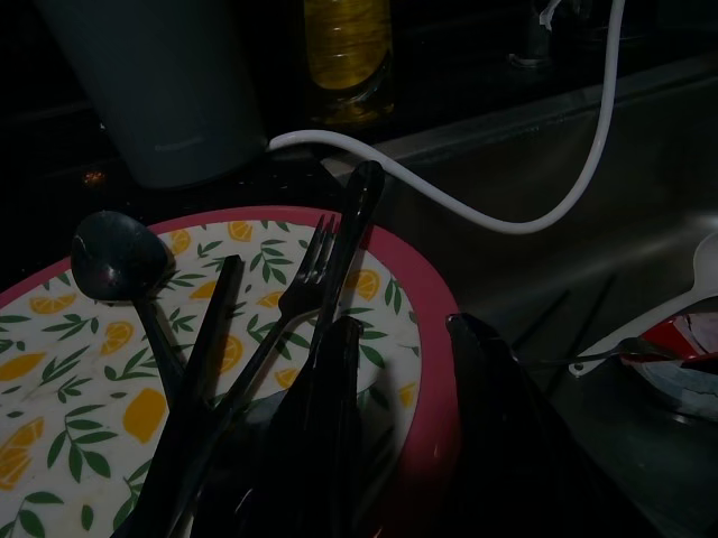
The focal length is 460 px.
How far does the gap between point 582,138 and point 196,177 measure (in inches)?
14.09

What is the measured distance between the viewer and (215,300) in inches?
7.26

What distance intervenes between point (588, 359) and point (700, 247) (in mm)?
195

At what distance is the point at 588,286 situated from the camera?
50.2 centimetres

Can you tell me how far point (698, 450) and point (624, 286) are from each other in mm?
193

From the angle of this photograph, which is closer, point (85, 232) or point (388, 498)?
point (388, 498)

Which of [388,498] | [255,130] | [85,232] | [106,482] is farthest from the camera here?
[255,130]

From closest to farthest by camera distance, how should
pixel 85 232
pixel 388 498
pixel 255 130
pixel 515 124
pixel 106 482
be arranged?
pixel 388 498 → pixel 106 482 → pixel 85 232 → pixel 255 130 → pixel 515 124

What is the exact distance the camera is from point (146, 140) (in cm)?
29.3

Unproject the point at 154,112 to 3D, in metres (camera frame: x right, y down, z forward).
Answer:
(-0.130, -0.099, 0.283)

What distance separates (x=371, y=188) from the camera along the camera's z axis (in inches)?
7.35

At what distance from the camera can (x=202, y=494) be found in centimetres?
9.9

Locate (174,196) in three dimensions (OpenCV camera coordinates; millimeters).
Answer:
(-130, -51, 314)

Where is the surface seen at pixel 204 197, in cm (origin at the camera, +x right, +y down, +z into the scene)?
(-10.6, -4.9, 30.7)

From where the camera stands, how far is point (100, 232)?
0.683 feet

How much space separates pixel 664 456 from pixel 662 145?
0.316m

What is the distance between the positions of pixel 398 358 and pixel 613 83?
41.0 cm

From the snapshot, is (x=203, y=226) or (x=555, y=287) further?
(x=555, y=287)

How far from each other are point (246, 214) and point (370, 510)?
0.171 meters

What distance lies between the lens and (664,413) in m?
0.377

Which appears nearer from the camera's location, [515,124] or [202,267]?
[202,267]

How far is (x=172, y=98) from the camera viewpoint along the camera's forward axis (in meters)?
0.281

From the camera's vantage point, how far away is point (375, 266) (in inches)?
6.42
